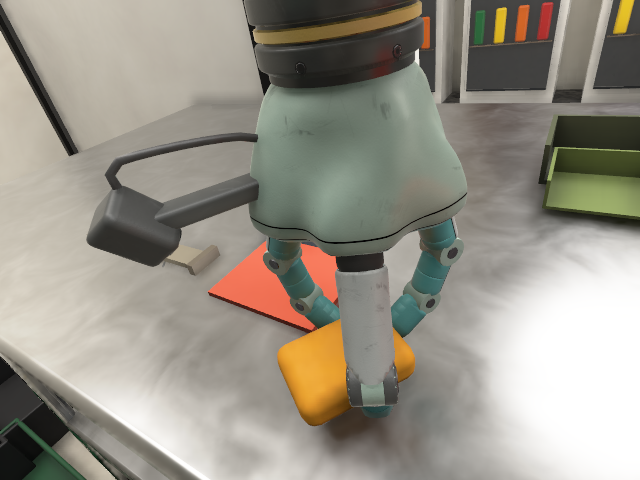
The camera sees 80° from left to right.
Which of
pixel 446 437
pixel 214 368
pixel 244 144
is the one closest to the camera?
pixel 446 437

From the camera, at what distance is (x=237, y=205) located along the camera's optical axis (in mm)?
142

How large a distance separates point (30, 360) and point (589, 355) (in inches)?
16.41

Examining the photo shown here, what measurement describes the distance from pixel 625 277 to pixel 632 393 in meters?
0.108

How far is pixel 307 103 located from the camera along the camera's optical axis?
12.3 centimetres

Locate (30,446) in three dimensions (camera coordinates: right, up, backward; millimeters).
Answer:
(-878, -626, -1151)

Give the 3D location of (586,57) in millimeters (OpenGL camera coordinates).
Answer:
(1986, 1360, -2828)

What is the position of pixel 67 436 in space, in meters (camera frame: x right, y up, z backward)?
(-0.821, -0.639, -1.233)

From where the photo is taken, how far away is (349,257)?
136mm

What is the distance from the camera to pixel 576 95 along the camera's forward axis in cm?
282.8

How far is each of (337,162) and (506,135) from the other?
0.512 m

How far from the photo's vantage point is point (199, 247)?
0.420 metres

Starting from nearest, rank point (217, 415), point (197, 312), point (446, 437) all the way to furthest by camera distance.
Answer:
point (446, 437) → point (217, 415) → point (197, 312)

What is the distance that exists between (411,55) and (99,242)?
0.397 feet

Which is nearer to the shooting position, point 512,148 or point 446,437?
point 446,437

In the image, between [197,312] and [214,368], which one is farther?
[197,312]

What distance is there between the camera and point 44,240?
1.619ft

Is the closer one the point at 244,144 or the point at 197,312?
the point at 197,312

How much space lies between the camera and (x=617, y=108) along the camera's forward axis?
56.6cm

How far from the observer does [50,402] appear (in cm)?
81.9

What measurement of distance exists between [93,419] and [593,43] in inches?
133.74

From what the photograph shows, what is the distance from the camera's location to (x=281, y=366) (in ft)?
0.707
